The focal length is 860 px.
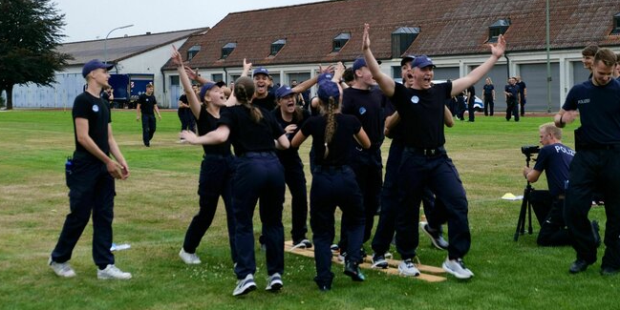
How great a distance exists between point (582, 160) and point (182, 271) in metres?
4.19

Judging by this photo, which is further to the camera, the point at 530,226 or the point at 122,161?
the point at 530,226

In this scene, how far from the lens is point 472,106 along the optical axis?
41.5 m

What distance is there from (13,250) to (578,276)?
20.8ft

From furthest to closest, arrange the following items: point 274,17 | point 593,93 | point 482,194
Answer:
point 274,17 → point 482,194 → point 593,93

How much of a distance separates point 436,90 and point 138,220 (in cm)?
565

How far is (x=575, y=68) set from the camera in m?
54.2

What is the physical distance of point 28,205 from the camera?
14.1m

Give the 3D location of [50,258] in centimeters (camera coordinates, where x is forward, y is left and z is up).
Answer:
(919, 277, -110)

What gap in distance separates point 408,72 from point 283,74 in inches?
2487

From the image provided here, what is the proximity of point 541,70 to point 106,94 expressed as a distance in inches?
1566

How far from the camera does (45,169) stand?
2016 cm

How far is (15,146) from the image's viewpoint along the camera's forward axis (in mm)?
28152

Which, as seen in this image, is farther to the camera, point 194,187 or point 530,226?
point 194,187

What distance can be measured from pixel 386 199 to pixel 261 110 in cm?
202

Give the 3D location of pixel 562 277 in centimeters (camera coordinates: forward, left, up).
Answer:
(835, -244, -119)

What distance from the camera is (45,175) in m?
18.9

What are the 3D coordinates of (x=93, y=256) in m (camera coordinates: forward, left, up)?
(8.69, 2.19, -1.02)

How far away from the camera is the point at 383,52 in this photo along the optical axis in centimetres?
6456

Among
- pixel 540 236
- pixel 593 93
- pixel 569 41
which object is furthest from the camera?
pixel 569 41

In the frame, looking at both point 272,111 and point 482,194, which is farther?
point 482,194

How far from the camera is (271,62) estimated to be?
72575 mm

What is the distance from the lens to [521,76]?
57397 millimetres
